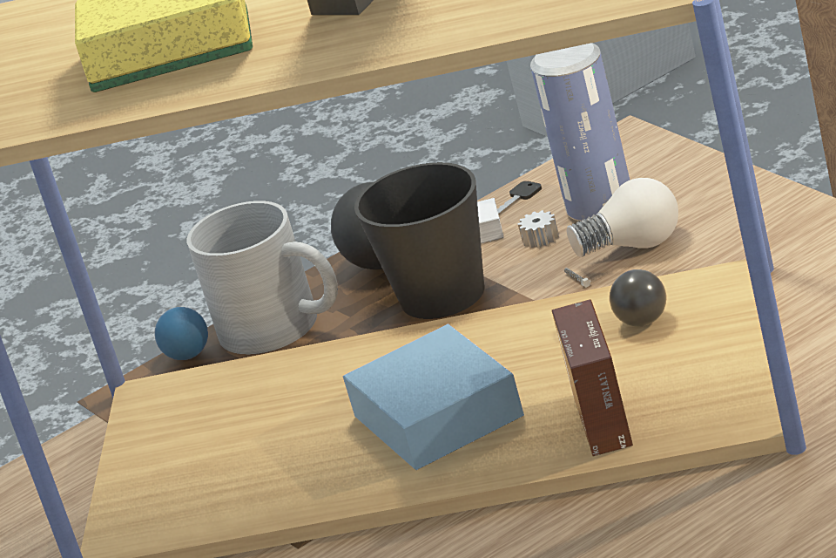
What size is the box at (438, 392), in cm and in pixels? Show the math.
Physical span ≈ 10.1 cm
Edges: (368, 428), (498, 363)
Span in pixels = √((498 - 368)² + (428 - 363)²) = 145 px
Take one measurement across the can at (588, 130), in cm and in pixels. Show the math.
Physical span ≈ 5.2 cm
Edges: (549, 140), (617, 124)
Span in pixels = √((617 - 549)² + (140 - 124)²) = 70 px
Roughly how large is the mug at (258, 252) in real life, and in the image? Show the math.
Physical span ≈ 11.3 cm
Edges: (242, 202), (288, 343)
Span in pixels = √((288 - 242)² + (343 - 202)²) = 148 px
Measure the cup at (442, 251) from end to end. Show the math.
Physical span ≈ 11.6 cm
Edges: (402, 168), (469, 307)
Span in pixels = √((469 - 402)² + (307 - 168)²) = 154 px
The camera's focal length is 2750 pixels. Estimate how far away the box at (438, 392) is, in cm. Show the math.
Distance = focal length · physical span / span in pixels = 2750 · 10.1 / 145 = 191.6 cm
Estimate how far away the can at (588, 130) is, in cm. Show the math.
Distance = focal length · physical span / span in pixels = 2750 · 5.2 / 70 = 204.3 cm
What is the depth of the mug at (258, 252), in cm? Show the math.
Distance = focal length · physical span / span in pixels = 2750 · 11.3 / 148 = 210.0 cm
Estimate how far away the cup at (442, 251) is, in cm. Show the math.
Distance = focal length · physical span / span in pixels = 2750 · 11.6 / 154 = 207.1 cm
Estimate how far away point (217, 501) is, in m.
1.858
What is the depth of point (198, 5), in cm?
169.5
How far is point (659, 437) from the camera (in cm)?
179.8
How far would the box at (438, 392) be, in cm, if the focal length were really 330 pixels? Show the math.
Distance = focal length · physical span / span in pixels = 330 · 10.1 / 145 = 23.0 cm
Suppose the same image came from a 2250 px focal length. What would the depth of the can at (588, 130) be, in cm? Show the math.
Distance = focal length · physical span / span in pixels = 2250 · 5.2 / 70 = 167.1 cm
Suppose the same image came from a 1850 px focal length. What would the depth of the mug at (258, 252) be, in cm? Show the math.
Distance = focal length · physical span / span in pixels = 1850 · 11.3 / 148 = 141.2 cm
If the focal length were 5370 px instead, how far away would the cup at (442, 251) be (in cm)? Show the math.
Distance = focal length · physical span / span in pixels = 5370 · 11.6 / 154 = 404.5 cm
